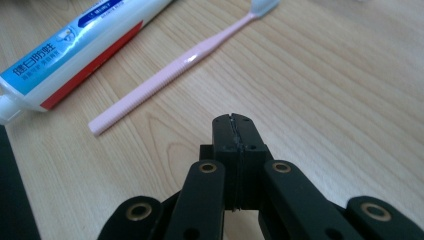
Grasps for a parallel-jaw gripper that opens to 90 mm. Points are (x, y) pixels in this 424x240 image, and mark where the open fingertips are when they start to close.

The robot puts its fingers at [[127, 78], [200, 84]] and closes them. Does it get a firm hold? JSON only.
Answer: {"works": false, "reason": "slips"}

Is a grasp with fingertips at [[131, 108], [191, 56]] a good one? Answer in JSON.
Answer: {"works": false, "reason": "slips"}

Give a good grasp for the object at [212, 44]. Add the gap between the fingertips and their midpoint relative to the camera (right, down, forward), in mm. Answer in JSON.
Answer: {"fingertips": [[156, 66], [177, 92]], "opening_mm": 33, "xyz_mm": [-36, -32, 171]}

